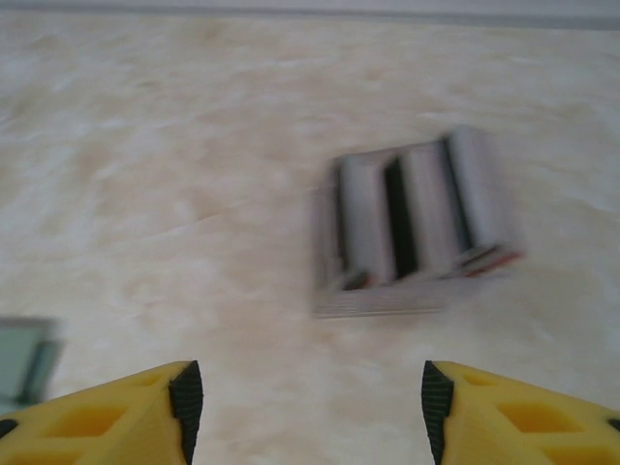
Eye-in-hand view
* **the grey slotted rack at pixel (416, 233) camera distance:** 8.8 in
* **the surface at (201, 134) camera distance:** 14.0 in
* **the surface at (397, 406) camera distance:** 9.6 in
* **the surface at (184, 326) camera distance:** 10.8 in
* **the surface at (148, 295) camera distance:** 11.3 in
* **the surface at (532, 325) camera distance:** 10.3 in
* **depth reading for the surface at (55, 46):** 16.8 in
